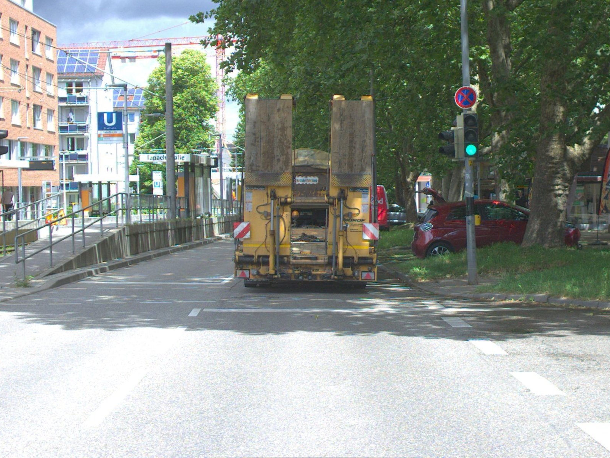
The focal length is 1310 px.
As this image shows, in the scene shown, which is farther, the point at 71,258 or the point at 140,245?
the point at 140,245

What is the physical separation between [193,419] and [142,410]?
22.4 inches

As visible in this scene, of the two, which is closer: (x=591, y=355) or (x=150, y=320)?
(x=591, y=355)

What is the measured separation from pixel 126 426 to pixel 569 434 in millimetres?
3029

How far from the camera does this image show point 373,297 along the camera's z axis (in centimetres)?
2216

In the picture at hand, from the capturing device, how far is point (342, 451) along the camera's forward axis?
8.17 m

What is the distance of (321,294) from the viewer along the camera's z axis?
76.3ft

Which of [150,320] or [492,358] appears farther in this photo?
[150,320]

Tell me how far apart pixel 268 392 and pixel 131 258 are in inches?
937

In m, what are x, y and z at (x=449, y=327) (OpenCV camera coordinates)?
(1.84, 1.24, 16.61)

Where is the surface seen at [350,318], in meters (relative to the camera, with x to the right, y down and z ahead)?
(0.63, 1.23, 17.96)

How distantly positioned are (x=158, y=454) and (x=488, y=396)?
3453mm

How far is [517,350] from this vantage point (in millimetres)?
14086

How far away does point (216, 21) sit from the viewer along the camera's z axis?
29.5m

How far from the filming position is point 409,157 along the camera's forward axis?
74.1m

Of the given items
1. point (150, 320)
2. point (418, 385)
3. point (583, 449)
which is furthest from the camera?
point (150, 320)

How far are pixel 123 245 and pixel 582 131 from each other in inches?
513

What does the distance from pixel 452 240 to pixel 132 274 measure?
761 cm

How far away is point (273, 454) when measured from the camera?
8.06 meters

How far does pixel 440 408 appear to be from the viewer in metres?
10.0

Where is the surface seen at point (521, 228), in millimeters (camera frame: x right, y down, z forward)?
(5085, -26, 30695)

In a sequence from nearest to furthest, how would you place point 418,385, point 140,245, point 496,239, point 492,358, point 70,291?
point 418,385 → point 492,358 → point 70,291 → point 496,239 → point 140,245

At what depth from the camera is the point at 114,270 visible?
1176 inches
